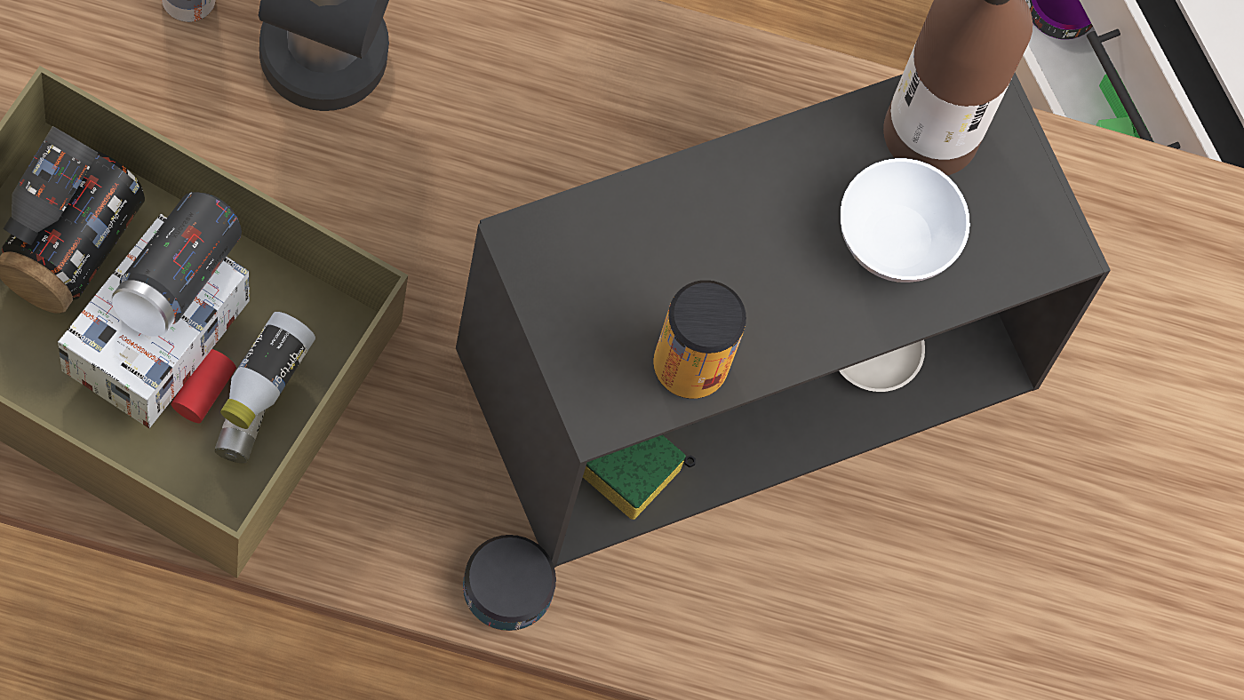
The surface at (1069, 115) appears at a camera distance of fourteen feet.
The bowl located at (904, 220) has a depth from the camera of eleven feet.
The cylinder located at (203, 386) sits twelve feet from the camera.
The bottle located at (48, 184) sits twelve feet from the camera.
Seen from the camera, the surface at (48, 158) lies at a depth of twelve feet.
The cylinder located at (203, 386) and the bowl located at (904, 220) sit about two feet from each other.
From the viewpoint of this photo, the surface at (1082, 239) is eleven feet away.
